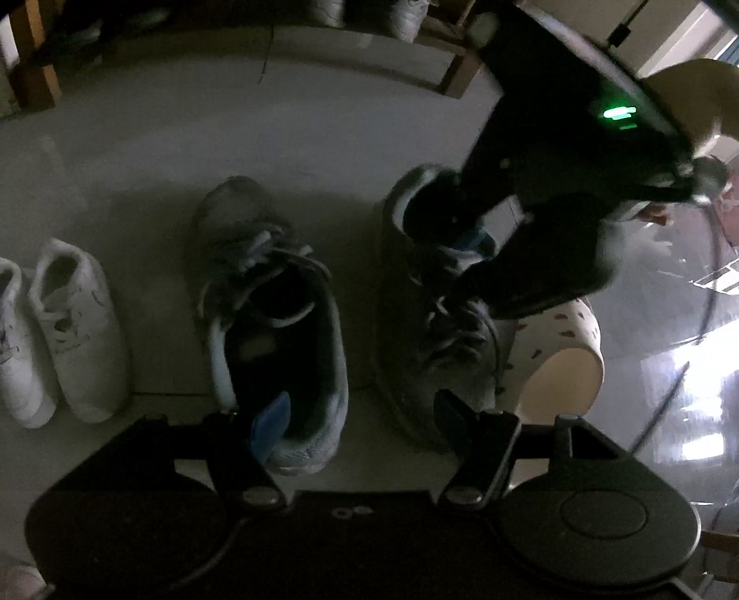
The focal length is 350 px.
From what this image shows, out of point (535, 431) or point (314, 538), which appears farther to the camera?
point (535, 431)

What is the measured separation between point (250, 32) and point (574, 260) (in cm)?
58.4

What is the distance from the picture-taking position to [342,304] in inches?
10.51

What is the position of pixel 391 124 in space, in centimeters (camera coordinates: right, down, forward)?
(3.0, -23.4, 37.1)

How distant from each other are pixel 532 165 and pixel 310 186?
0.216 meters

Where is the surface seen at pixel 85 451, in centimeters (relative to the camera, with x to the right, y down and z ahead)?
(-20.1, 9.6, 16.9)

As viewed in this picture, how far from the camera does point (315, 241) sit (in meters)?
0.282

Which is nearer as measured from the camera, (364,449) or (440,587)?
(440,587)

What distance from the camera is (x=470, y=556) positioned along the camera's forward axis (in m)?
0.043

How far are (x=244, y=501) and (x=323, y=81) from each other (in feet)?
1.540

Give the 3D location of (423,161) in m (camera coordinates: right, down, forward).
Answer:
(0.064, -0.176, 0.360)

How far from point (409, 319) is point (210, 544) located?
0.611 ft

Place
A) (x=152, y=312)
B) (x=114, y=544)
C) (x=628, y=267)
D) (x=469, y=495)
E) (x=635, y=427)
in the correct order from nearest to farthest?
(x=114, y=544), (x=469, y=495), (x=152, y=312), (x=635, y=427), (x=628, y=267)

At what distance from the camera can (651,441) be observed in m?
0.322

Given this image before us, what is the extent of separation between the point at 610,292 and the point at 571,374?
0.255 meters

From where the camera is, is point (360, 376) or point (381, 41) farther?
point (381, 41)

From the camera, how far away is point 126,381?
193mm

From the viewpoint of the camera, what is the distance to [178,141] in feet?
0.923

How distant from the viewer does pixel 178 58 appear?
0.332m

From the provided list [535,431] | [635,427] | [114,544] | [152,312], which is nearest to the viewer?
[114,544]

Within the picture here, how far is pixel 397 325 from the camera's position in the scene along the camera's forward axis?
0.226 meters

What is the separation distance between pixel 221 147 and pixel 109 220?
13.3cm

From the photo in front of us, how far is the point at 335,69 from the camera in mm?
391
